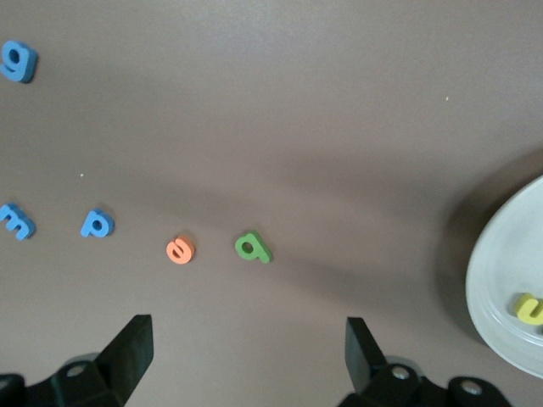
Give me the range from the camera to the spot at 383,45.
Approximately 23.2 cm.
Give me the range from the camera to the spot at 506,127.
Approximately 23.5 cm.
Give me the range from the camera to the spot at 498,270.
Approximately 26.4 cm.
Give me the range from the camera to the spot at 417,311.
Approximately 29.8 cm.
